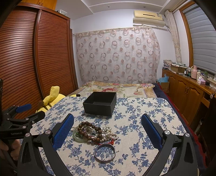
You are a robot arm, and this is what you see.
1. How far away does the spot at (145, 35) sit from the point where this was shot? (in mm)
1634mm
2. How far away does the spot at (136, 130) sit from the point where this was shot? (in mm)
254mm
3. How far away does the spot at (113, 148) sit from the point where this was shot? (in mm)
199mm
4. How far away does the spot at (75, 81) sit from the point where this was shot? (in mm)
1522mm
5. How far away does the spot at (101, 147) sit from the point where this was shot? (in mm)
206mm
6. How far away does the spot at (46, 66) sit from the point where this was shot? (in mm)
801mm
